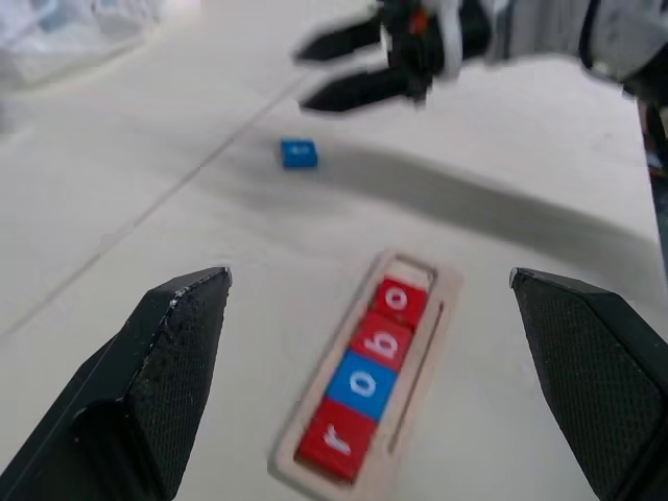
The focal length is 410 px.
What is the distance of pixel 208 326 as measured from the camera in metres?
0.087

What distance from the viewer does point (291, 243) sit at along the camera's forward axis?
287 mm

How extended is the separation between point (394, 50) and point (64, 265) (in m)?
0.246

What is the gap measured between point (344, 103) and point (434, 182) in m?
0.122

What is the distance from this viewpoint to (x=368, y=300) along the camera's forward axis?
0.262 m

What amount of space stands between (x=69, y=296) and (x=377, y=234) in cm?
20.1

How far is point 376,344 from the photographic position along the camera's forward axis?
0.775 ft

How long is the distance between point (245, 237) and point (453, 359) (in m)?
0.156

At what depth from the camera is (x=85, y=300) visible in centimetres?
23.7

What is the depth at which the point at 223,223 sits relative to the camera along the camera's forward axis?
0.290 meters

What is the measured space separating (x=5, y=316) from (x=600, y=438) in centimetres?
27.5

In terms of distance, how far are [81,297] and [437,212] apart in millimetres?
252

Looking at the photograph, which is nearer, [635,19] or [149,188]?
[635,19]

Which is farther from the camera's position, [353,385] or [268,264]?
[268,264]

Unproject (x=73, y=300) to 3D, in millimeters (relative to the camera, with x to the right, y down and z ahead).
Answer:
(-151, 28, 236)

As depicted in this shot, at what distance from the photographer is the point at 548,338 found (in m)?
0.086

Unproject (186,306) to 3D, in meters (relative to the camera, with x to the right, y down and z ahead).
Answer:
(-0.027, 0.010, 0.075)

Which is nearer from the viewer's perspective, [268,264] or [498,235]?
[268,264]

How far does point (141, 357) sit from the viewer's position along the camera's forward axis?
0.061m

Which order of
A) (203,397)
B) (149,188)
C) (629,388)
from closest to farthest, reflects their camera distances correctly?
(629,388) → (203,397) → (149,188)

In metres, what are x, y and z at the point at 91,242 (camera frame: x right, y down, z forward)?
(-0.157, -0.006, 0.263)

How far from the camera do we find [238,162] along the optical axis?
333 mm

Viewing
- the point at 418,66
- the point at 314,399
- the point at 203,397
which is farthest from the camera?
the point at 418,66
